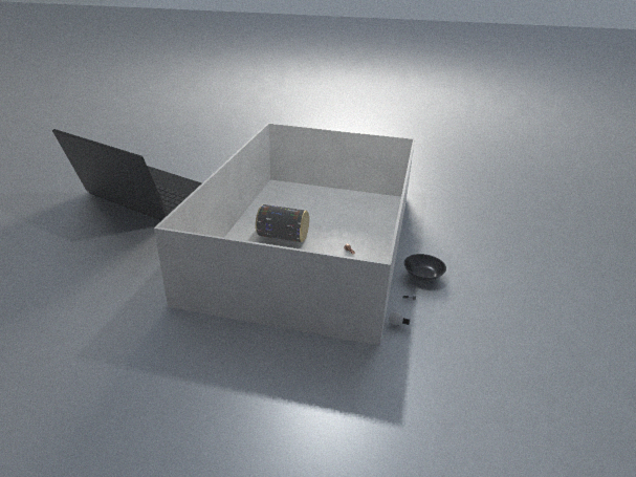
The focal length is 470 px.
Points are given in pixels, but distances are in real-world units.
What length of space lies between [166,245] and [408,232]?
0.589 meters

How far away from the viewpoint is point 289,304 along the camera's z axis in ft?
2.688

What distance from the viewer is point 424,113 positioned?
6.618 feet

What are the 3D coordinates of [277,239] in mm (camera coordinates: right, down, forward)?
(-95, 2, 1104)

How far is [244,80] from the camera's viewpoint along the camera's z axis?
95.24 inches

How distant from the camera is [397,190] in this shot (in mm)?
1310

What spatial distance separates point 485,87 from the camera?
2.454 metres

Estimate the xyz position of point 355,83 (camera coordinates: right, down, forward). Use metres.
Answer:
(0.194, -0.795, 2.439)

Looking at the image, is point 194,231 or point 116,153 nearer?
point 194,231

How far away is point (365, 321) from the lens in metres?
0.799

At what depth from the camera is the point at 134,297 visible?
0.914 metres

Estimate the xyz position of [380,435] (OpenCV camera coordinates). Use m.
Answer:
(0.089, 0.278, 0.667)

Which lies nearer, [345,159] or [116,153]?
[116,153]

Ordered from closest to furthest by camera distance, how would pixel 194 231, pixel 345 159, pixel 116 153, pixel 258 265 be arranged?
pixel 258 265 → pixel 194 231 → pixel 116 153 → pixel 345 159

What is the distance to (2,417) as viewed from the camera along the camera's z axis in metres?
0.676

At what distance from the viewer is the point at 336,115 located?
195.2 centimetres

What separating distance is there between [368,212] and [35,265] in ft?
2.517

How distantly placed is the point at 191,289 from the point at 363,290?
12.36 inches

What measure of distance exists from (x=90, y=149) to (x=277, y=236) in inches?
18.96

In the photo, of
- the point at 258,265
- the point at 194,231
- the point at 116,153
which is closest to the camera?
the point at 258,265

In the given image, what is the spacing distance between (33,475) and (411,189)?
1085mm

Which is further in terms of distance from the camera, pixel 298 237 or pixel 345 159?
pixel 345 159

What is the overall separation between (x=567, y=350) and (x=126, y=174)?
983mm
